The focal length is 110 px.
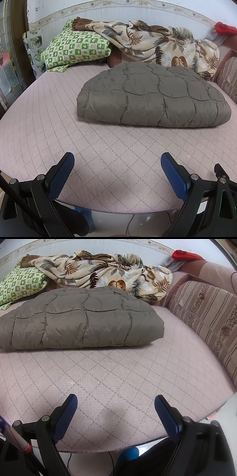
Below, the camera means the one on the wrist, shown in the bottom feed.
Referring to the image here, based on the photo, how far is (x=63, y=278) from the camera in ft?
1.584

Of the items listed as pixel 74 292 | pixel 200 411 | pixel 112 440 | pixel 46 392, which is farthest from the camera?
pixel 74 292

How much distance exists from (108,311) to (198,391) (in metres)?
0.310

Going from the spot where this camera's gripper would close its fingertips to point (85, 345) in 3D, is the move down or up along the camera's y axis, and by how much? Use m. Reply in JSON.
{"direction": "up", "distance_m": 0.073}

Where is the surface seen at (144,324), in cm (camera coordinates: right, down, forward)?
(6.4, -7.8, 25.6)

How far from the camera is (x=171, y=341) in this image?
38.1cm

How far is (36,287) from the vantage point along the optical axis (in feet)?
1.404

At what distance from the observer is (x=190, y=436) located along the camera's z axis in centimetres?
4.7

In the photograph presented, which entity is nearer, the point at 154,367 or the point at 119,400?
the point at 119,400

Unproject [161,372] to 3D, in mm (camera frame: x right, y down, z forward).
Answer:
(105, 37, 258)

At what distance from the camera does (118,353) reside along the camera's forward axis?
11.20 inches

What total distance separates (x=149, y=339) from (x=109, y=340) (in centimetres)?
10.4

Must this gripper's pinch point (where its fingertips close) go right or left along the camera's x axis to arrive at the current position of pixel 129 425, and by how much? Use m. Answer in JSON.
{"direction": "right", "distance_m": 0.022}

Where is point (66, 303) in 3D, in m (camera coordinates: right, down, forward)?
(-0.127, -0.137, 0.233)

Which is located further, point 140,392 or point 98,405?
point 140,392

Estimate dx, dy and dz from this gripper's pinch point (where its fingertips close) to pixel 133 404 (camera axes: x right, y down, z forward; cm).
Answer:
(3.1, 4.1, 6.6)

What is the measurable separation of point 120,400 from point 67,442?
12.1 cm

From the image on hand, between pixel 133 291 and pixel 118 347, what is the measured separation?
0.490 metres

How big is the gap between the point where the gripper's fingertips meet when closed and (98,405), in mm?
71

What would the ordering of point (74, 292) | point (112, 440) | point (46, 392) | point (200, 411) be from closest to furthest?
point (112, 440)
point (46, 392)
point (200, 411)
point (74, 292)

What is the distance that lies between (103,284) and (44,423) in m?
0.711

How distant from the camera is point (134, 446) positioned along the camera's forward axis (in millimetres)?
144

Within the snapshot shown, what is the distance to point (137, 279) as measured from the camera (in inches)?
23.07

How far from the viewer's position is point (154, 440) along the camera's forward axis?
6.12 inches

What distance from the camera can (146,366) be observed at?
0.266 m

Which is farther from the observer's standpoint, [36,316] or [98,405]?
[36,316]

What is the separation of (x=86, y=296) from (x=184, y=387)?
34.9 centimetres
